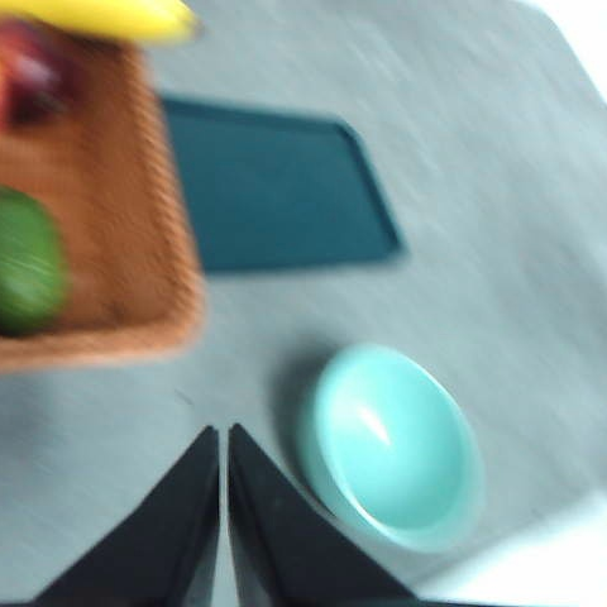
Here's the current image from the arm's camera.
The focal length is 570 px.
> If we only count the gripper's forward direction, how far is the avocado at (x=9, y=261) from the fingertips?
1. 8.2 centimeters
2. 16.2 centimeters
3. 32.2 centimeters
2
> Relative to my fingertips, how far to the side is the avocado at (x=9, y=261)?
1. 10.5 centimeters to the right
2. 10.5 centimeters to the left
2
